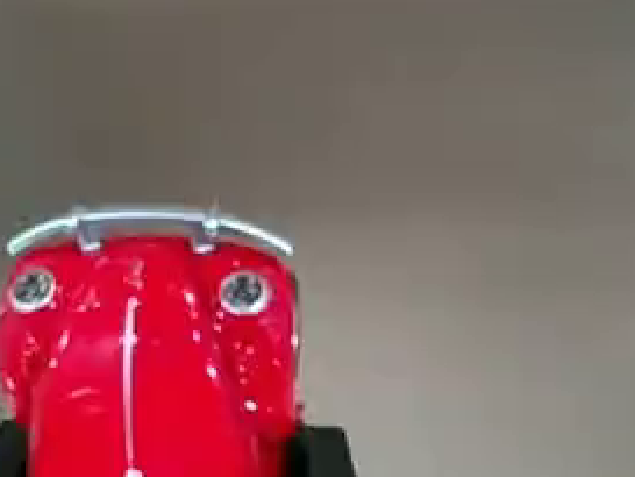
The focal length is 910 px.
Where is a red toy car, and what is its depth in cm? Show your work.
Pixel: (145, 319)
Opposite edges: (29, 466), (283, 464)
Span in the image = sqrt((283 - 29)**2 + (466 - 464)**2) = 254 px
Physical span ~ 3.6 cm
Depth = focal length * physical span / span in the image = 910 * 3.6 / 254 = 12.9 cm
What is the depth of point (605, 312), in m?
0.482
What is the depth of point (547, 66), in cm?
44.5
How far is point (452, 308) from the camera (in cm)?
49.3
